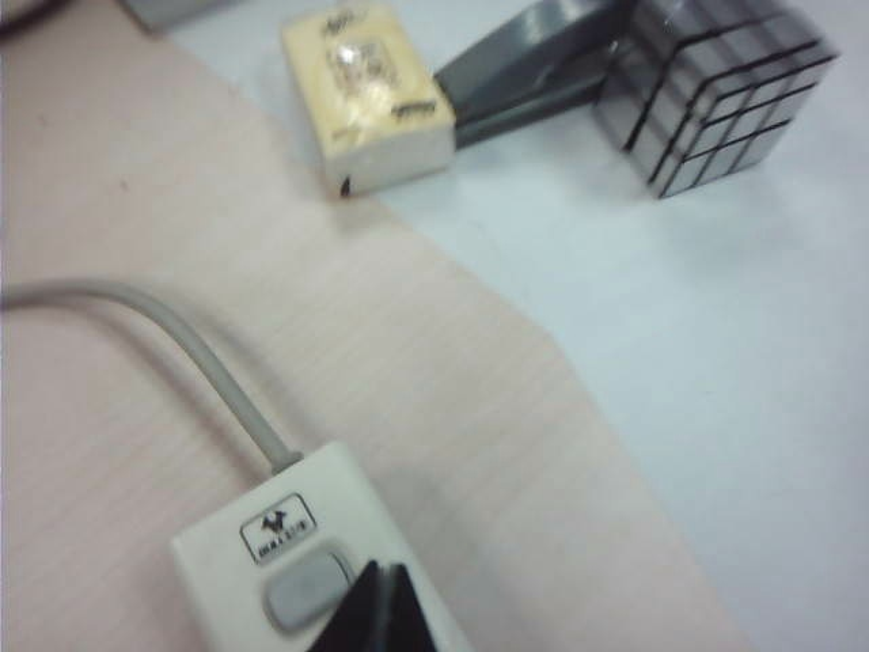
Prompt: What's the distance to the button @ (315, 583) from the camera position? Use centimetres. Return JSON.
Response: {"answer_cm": 15.8}

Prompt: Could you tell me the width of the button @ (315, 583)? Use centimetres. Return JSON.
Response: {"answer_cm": 1.4}

